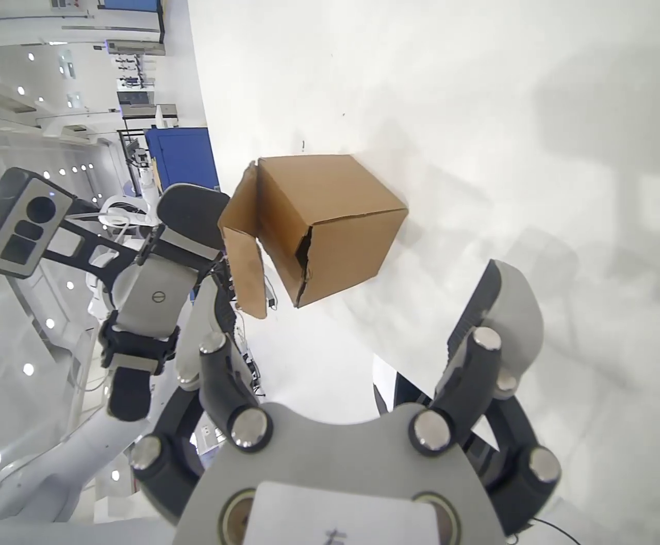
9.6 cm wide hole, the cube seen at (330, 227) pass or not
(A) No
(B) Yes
(A)

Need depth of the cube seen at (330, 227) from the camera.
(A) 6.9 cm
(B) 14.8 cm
(B)

